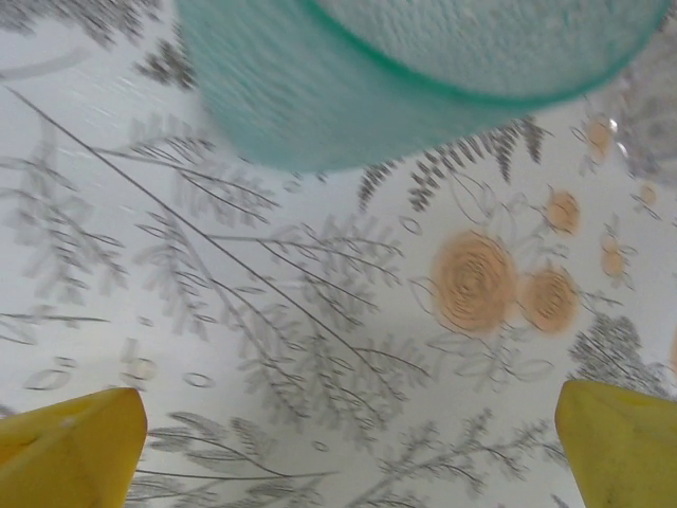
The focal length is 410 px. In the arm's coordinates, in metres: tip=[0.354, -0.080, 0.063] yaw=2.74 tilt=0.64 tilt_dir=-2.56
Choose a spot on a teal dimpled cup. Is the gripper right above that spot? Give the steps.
Teal dimpled cup: at (374, 94)
Going straight down, the gripper lands at: (295, 367)
Error right in the image: about -0.013 m (measured in the arm's xy plane; from this camera angle, the point appears right of the landing spot)
Error up in the image: about 0.052 m
Image right, in the arm's axes = (cos(yaw), sin(yaw)) = (cos(2.74), sin(2.74)) = (-0.920, 0.391)
Image up, in the arm's axes = (-sin(yaw), cos(yaw)) = (-0.391, -0.920)
Move = error right * image right + error up * image up = -0.013 * (-0.920, 0.391) + 0.052 * (-0.391, -0.920) = (-0.008, -0.053) m
Target = tip + move = (0.354, -0.080) + (-0.008, -0.053) = (0.346, -0.133) m
Distance to move = sqrt((-0.008)^2 + (-0.053)^2) = 0.054 m
Lined up (within 0.02 m)? 0.054 >= 0.02, so no
